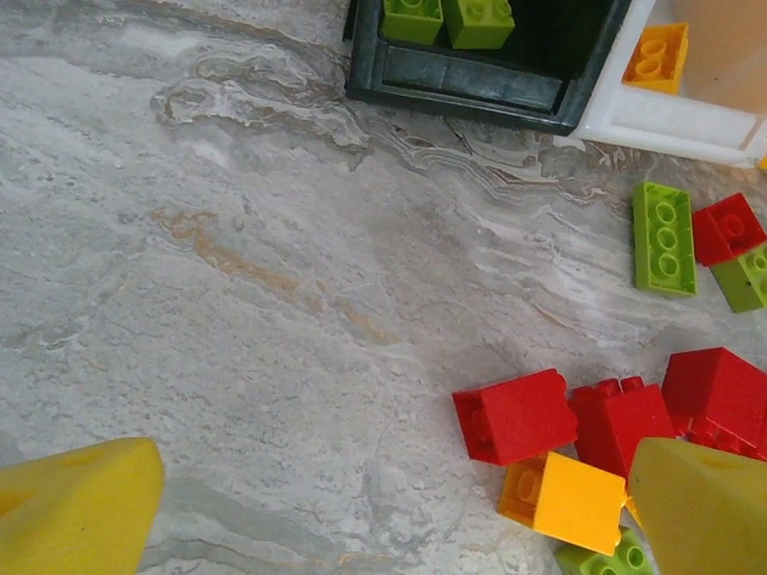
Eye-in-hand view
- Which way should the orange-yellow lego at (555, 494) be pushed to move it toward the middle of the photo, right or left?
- Left
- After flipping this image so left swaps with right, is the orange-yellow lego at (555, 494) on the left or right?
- Left
